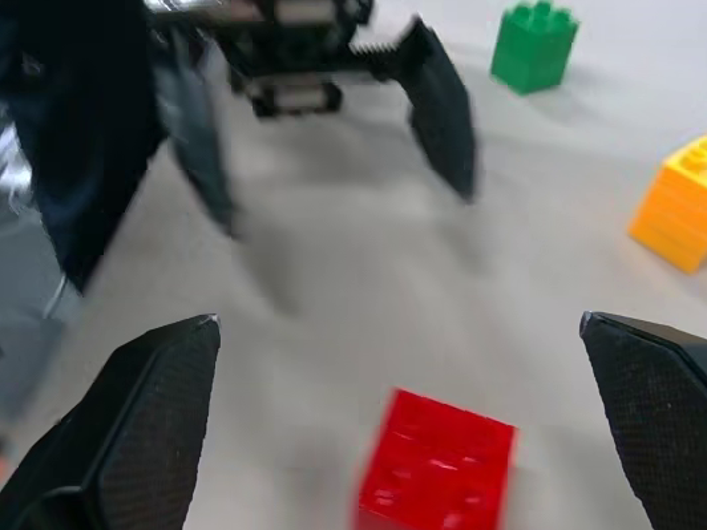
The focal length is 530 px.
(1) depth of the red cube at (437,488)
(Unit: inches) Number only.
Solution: 4.4
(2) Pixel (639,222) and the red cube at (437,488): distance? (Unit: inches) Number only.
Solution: 6.0
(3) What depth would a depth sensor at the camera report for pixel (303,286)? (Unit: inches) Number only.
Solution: 7.4
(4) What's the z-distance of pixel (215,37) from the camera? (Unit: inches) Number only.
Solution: 7.0
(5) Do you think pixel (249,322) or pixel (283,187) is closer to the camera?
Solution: pixel (249,322)
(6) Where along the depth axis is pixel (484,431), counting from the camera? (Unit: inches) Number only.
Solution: 4.8
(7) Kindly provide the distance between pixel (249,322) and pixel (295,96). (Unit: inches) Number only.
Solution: 3.5
